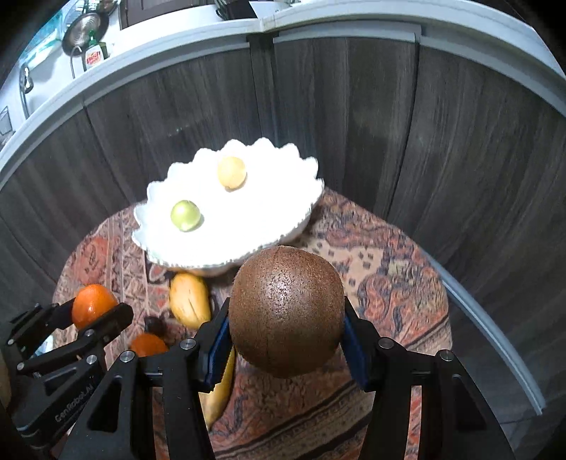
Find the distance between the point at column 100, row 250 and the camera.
318 mm or so.

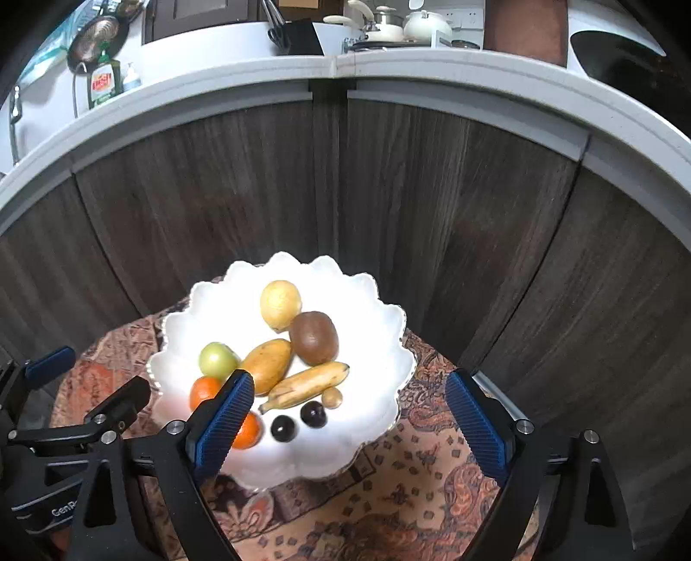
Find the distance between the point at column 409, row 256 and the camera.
387 mm or so.

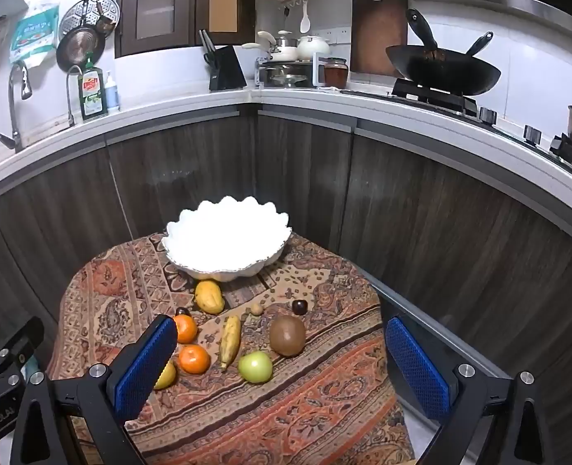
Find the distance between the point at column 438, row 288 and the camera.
433 mm or so.

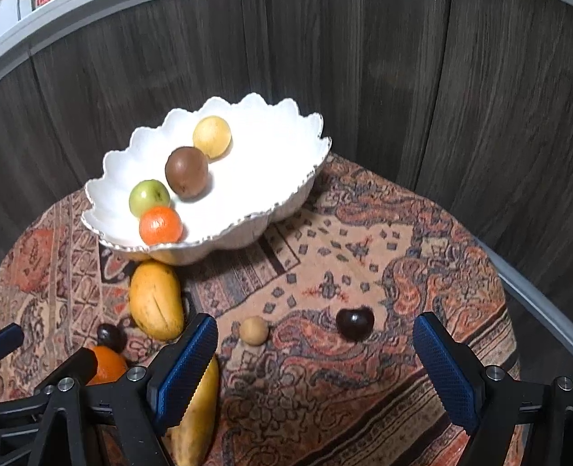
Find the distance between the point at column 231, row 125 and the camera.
375 mm or so.

